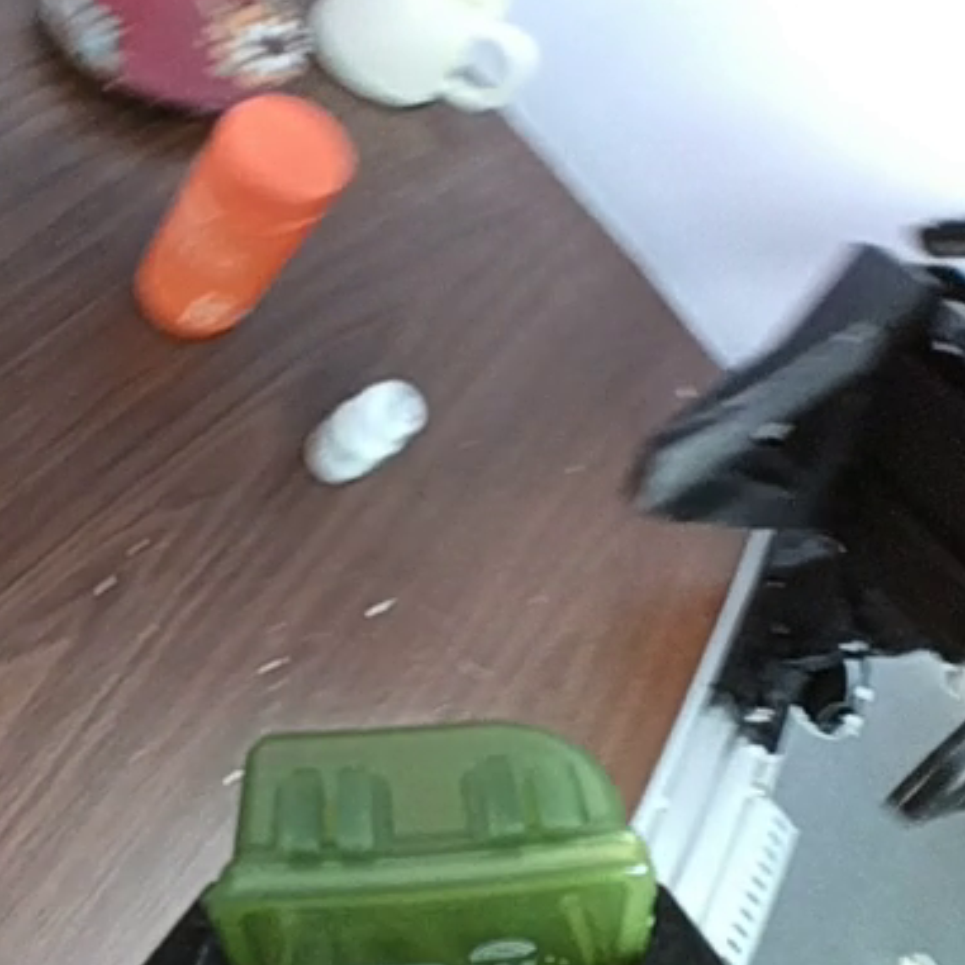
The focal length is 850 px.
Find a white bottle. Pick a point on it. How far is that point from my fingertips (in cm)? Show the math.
Where the fingertips would meet: pixel (435, 927), depth: about 9.3 cm
White bottle: pixel (371, 424), depth: about 35.7 cm
Ahead = object depth - fingertip depth = 35.7 - 9.3 = 26.4 cm
Right of the fingertips: about -2.4 cm
Down from the fingertips: about -7.9 cm
Total distance = sqrt(ahead^2 + right^2 + down^2) = sqrt(26.4^2 + (-2.4)^2 + (-7.9)^2) = 27.7 cm
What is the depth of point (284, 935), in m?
0.067
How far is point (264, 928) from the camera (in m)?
0.067
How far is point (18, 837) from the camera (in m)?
0.263
